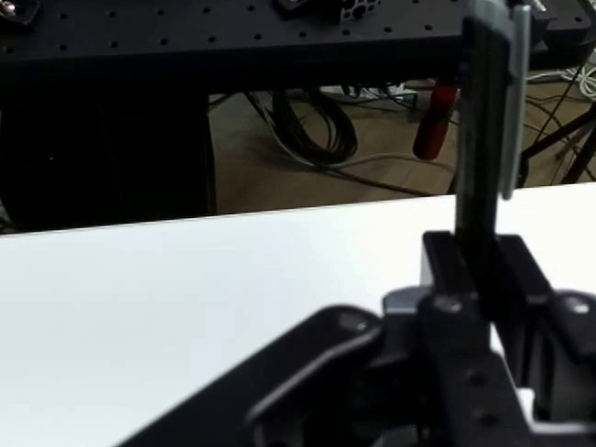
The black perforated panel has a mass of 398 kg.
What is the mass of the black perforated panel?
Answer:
398 kg
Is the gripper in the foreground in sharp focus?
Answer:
No, it looks blurry.
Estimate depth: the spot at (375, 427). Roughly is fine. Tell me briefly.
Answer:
0.12 m or so.
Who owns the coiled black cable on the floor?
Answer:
The photo can't tell me that.
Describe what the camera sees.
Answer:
A black gripper with upright fingers reaches over a plain white surface. Behind it is a black panel with rows of holes, and below that a brown floor with coiled and loose cables. A red-handled object hangs near the gripper's fingers.
